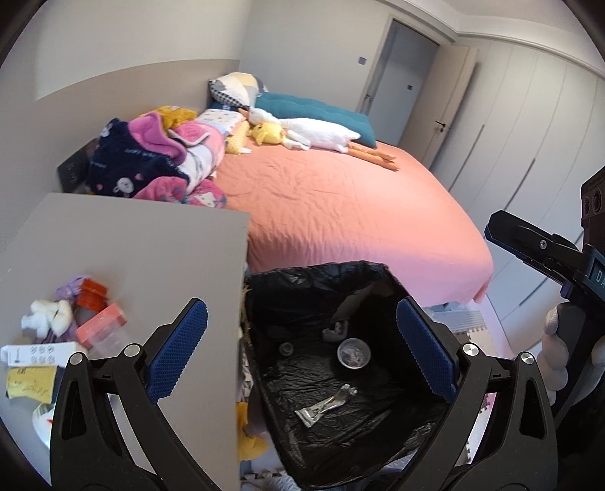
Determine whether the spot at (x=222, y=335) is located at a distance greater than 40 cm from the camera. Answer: no
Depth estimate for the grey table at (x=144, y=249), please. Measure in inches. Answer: 10.6 in
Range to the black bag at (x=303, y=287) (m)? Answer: 0.453 m
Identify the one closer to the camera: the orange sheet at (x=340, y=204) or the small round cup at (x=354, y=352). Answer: the small round cup
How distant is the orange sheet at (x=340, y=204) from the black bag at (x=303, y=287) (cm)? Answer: 65.6 cm
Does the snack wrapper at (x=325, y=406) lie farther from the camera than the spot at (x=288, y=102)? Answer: no
